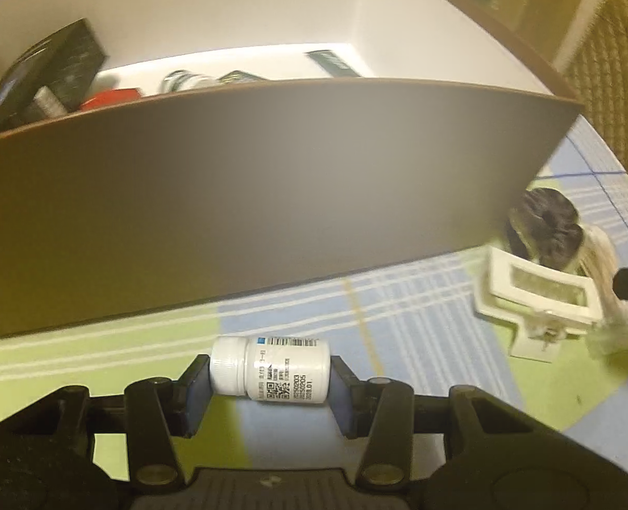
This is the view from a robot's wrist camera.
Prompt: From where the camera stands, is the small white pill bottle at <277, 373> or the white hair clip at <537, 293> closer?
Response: small white pill bottle

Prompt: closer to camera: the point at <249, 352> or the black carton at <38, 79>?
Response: point at <249, 352>

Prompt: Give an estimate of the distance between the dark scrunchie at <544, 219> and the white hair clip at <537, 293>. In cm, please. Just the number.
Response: 5.1

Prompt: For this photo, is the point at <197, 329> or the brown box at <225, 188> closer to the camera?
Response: brown box at <225, 188>

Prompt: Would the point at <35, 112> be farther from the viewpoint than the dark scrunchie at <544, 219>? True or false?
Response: false

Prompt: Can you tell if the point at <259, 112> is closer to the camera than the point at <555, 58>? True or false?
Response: true

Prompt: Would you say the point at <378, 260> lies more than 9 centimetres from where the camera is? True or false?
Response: true

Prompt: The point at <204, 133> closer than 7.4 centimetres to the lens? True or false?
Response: false

